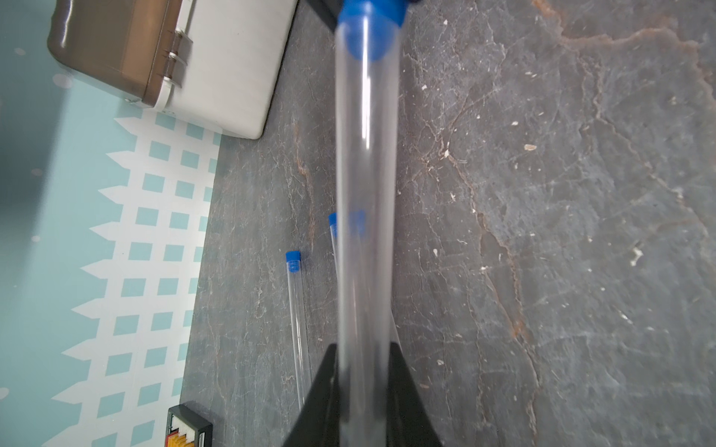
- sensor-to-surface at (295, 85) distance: 14.1 inches
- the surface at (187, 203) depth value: 20.4 inches
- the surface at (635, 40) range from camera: 5.3 inches
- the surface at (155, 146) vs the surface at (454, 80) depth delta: 11.1 inches
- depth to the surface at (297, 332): 10.9 inches
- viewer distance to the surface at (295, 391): 10.3 inches
